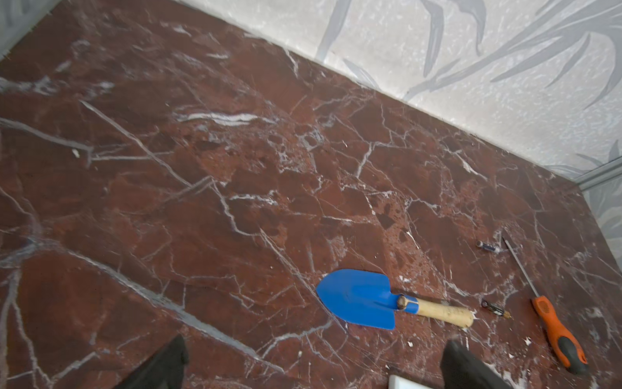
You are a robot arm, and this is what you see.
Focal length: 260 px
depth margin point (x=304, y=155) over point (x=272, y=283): 9.9 cm
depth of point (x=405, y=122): 50.8 cm
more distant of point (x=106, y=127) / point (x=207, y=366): point (x=106, y=127)
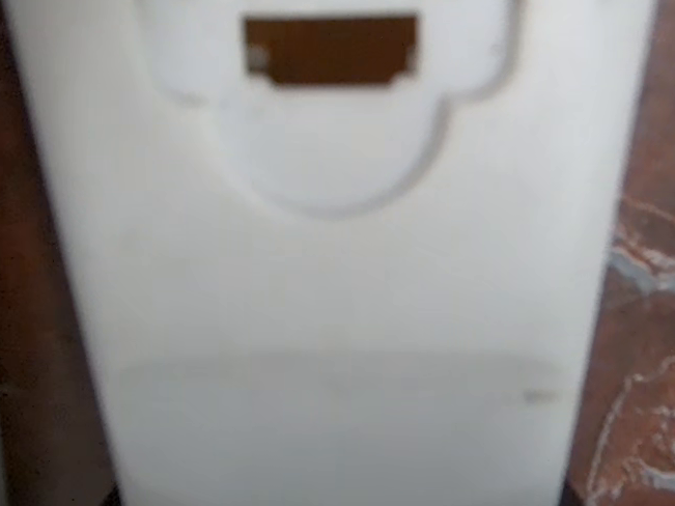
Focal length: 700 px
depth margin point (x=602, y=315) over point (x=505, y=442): 2.1 cm
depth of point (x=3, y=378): 8.8 cm
